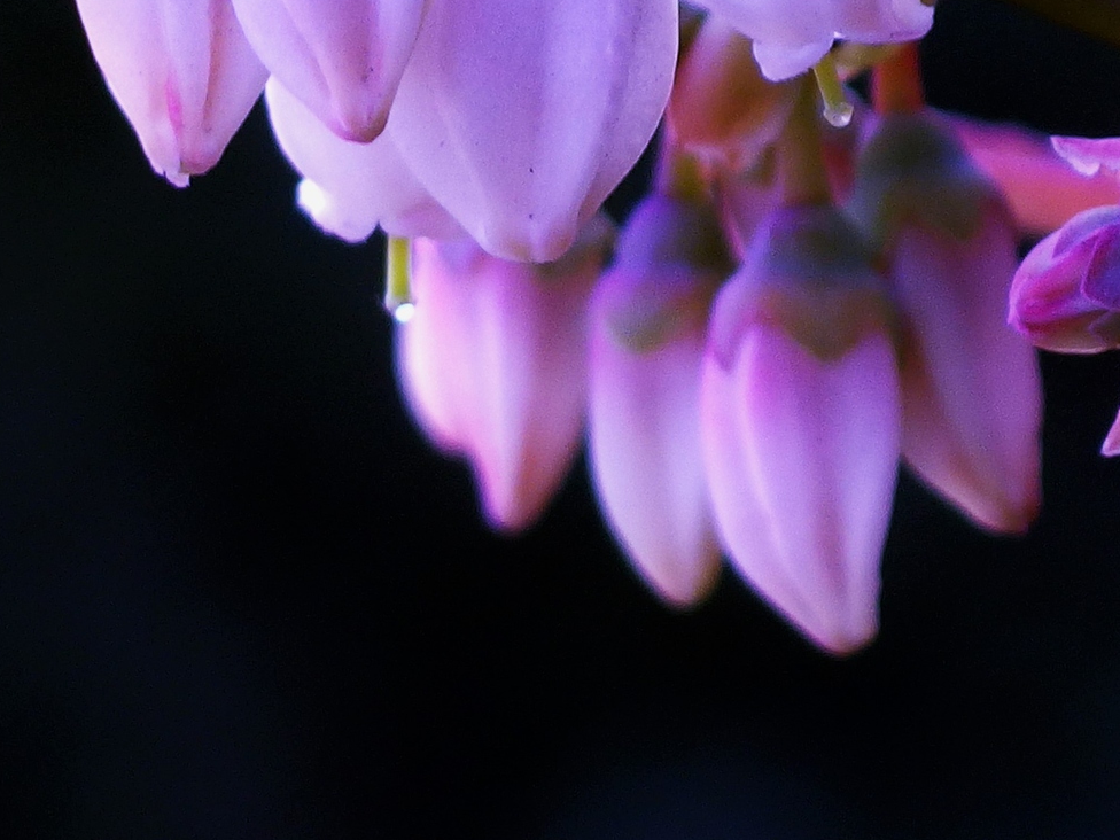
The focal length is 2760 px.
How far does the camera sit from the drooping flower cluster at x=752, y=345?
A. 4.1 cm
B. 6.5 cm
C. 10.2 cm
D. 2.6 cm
B
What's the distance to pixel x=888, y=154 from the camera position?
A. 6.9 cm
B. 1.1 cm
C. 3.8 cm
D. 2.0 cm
A
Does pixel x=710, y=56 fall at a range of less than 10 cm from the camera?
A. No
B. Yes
B
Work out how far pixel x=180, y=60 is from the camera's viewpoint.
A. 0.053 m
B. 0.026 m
A
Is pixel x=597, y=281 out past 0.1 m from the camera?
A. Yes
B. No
B
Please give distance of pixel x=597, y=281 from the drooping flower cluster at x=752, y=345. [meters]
0.008 m.
